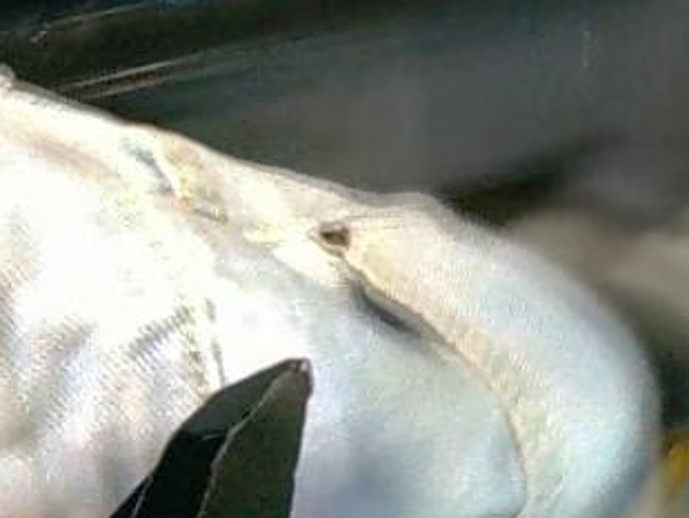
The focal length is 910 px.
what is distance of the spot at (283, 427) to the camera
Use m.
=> Roughly 0.106 m.
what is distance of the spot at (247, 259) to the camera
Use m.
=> Roughly 0.162 m.
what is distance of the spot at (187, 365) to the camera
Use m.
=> Roughly 0.133 m.
